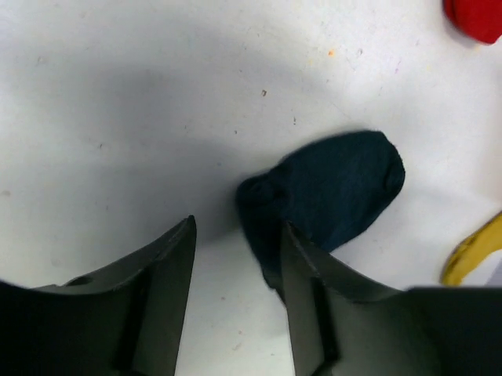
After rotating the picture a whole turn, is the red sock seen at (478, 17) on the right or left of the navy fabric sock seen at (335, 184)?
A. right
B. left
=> A
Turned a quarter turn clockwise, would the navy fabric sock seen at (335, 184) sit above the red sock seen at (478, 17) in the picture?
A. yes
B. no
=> A
